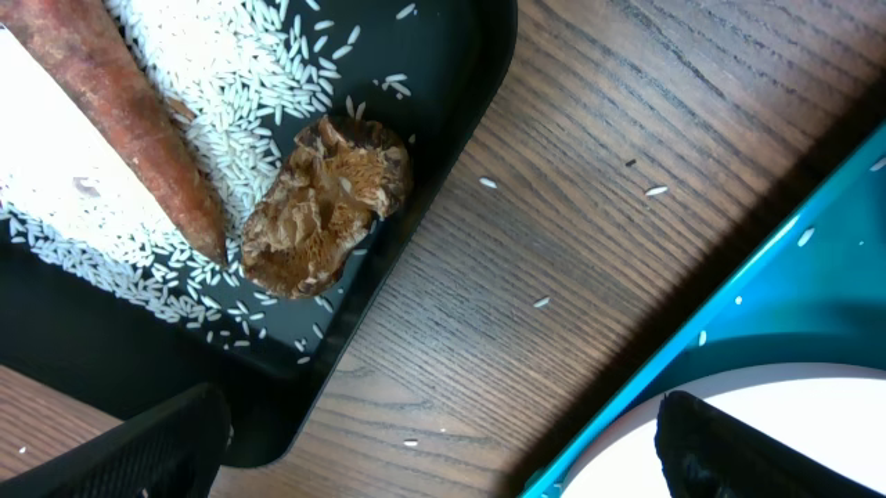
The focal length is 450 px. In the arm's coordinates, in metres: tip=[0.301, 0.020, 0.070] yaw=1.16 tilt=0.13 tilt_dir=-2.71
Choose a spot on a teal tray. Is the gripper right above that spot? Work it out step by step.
Teal tray: at (795, 310)
Going straight down, the gripper lands at: (462, 265)
Error right in the picture ≈ 0.119 m
Error up in the picture ≈ -0.009 m
Picture right, in the arm's axes = (cos(yaw), sin(yaw)) = (cos(1.16), sin(1.16)) = (0.399, 0.917)
Picture up, in the arm's axes = (-sin(yaw), cos(yaw)) = (-0.917, 0.399)
Move = error right × picture right + error up × picture up = 0.119 × (0.399, 0.917) + (-0.009) × (-0.917, 0.399) = (0.056, 0.106) m
New position = tip + move = (0.301, 0.020) + (0.056, 0.106) = (0.357, 0.126) m
Distance to move = √(0.056² + 0.106²) = 0.120 m
Lined up (within 0.02 m)? 0.120 ≥ 0.02, so no
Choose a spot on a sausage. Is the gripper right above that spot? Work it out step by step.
Sausage: at (65, 32)
Going straight down, the gripper lands at: (462, 265)
Error right in the picture ≈ -0.113 m
Error up in the picture ≈ 0.076 m
Picture right, in the arm's axes = (cos(yaw), sin(yaw)) = (cos(1.16), sin(1.16)) = (0.399, 0.917)
Picture up, in the arm's axes = (-sin(yaw), cos(yaw)) = (-0.917, 0.399)
Move = error right × picture right + error up × picture up = -0.113 × (0.399, 0.917) + 0.076 × (-0.917, 0.399) = (-0.115, -0.073) m
New position = tip + move = (0.301, 0.020) + (-0.115, -0.073) = (0.186, -0.053) m
Distance to move = √((-0.115)² + (-0.073)²) = 0.136 m
Lined up (within 0.02 m)? 0.136 ≥ 0.02, so no
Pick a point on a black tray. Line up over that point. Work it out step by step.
Black tray: at (90, 345)
Going straight down, the gripper lands at: (462, 265)
Error right in the picture ≈ -0.142 m
Error up in the picture ≈ -0.032 m
Picture right, in the arm's axes = (cos(yaw), sin(yaw)) = (cos(1.16), sin(1.16)) = (0.399, 0.917)
Picture up, in the arm's axes = (-sin(yaw), cos(yaw)) = (-0.917, 0.399)
Move = error right × picture right + error up × picture up = -0.142 × (0.399, 0.917) + (-0.032) × (-0.917, 0.399) = (-0.027, -0.143) m
New position = tip + move = (0.301, 0.020) + (-0.027, -0.143) = (0.274, -0.123) m
Distance to move = √((-0.027)² + (-0.143)²) = 0.146 m
Lined up already (within 0.02 m)? 0.146 ≥ 0.02, so no
